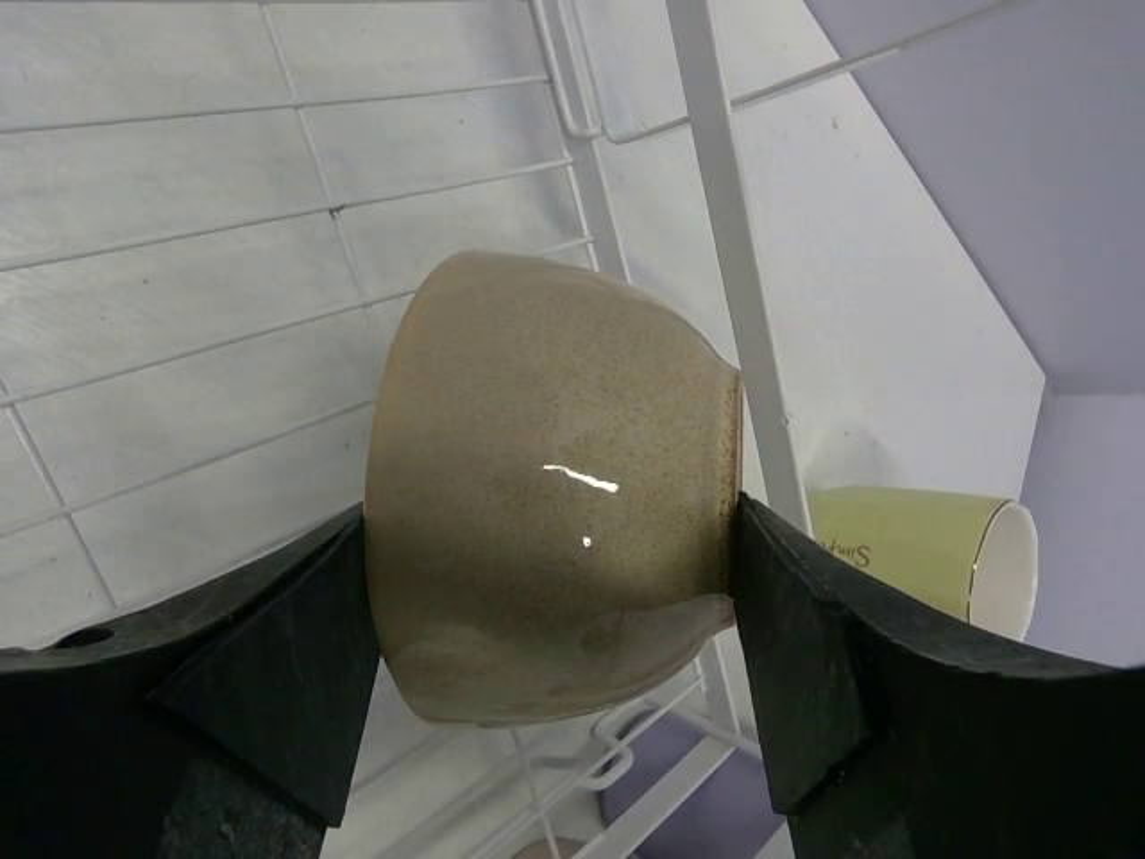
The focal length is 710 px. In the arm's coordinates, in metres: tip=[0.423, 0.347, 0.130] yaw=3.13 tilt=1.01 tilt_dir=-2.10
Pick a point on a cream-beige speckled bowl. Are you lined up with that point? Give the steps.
Cream-beige speckled bowl: pixel (537, 519)
Where the gripper would land if lowered straight down: (561, 513)
Error right in the image: about -0.019 m
Error up in the image: about 0.004 m
Image right, in the arm's axes = (cos(yaw), sin(yaw)) = (cos(3.13), sin(3.13)) = (-1.000, 0.012)
Image up, in the arm's axes = (-sin(yaw), cos(yaw)) = (-0.012, -1.000)
Move = error right * image right + error up * image up = -0.019 * (-1.000, 0.012) + 0.004 * (-0.012, -1.000) = (0.019, -0.004) m
Goal = tip + move = (0.423, 0.347) + (0.019, -0.004) = (0.442, 0.343) m
Length of the move = sqrt(0.019^2 + (-0.004)^2) = 0.019 m
Lined up (within 0.02 m)? 0.019 < 0.02, so yes
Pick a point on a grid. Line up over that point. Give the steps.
Grid: pixel (179, 358)
Where the gripper would land if lowered straight down: (561, 513)
Error right in the image: about -0.055 m
Error up in the image: about 0.036 m
Image right, in the arm's axes = (cos(yaw), sin(yaw)) = (cos(3.13), sin(3.13)) = (-1.000, 0.012)
Image up, in the arm's axes = (-sin(yaw), cos(yaw)) = (-0.012, -1.000)
Move = error right * image right + error up * image up = -0.055 * (-1.000, 0.012) + 0.036 * (-0.012, -1.000) = (0.055, -0.037) m
Goal = tip + move = (0.423, 0.347) + (0.055, -0.037) = (0.478, 0.310) m
Length of the move = sqrt(0.055^2 + (-0.037)^2) = 0.066 m
Lined up before the move (within 0.02 m)? 0.066 >= 0.02, so no
